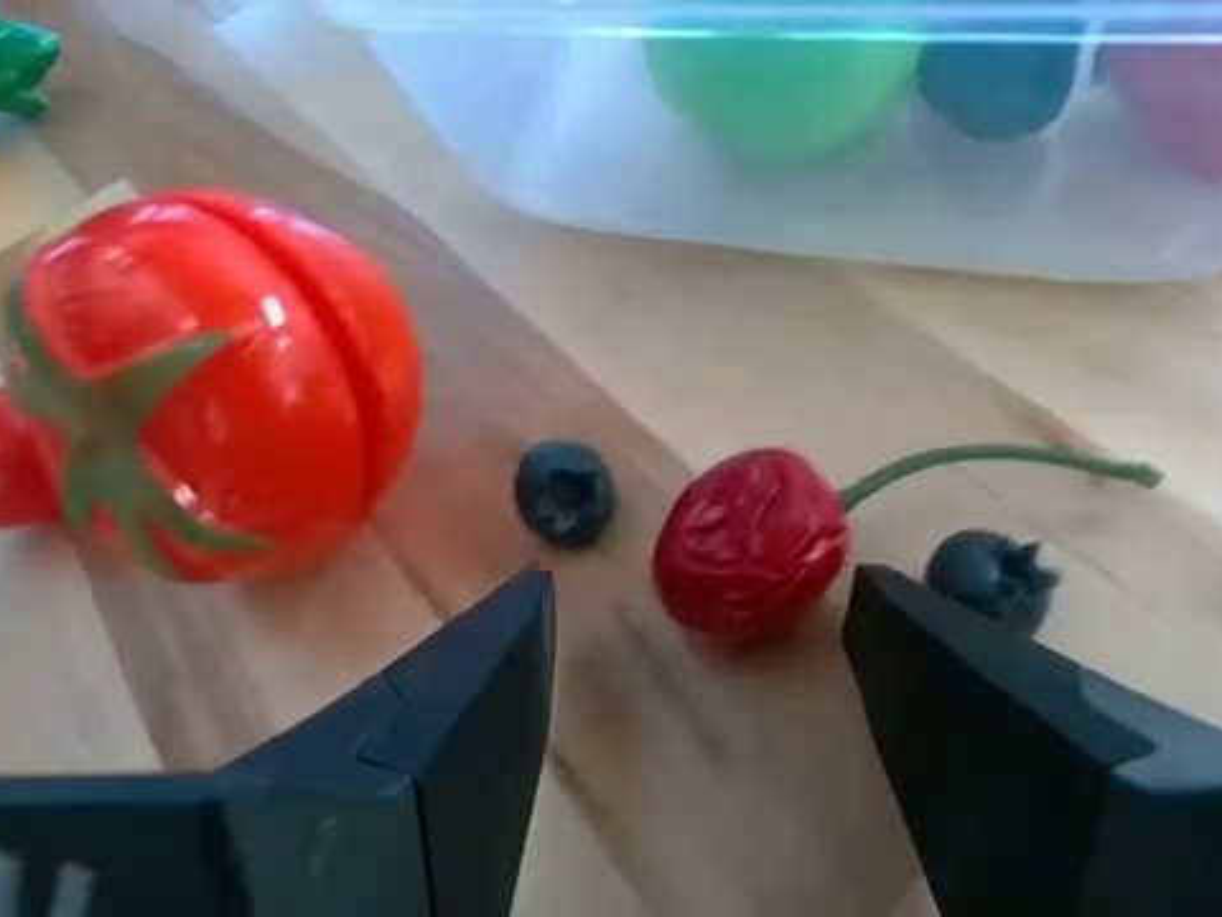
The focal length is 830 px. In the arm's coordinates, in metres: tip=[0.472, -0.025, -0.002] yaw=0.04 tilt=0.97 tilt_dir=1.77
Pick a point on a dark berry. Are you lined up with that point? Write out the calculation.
Dark berry: pixel (561, 480)
Going straight down, the gripper lands at: (714, 601)
Gap right in the picture ≈ -0.021 m
Gap up in the picture ≈ 0.020 m
Picture right, in the arm's axes = (cos(yaw), sin(yaw)) = (cos(0.04), sin(0.04)) = (0.999, 0.040)
Picture up, in the arm's axes = (-sin(yaw), cos(yaw)) = (-0.040, 0.999)
Move = gap right × picture right + gap up × picture up = -0.021 × (0.999, 0.040) + 0.020 × (-0.040, 0.999) = (-0.022, 0.019) m
Target = tip + move = (0.472, -0.025) + (-0.022, 0.019) = (0.450, -0.006) m
Distance to move = √((-0.022)² + 0.019²) = 0.029 m
Lined up (within 0.02 m)? 0.029 ≥ 0.02, so no
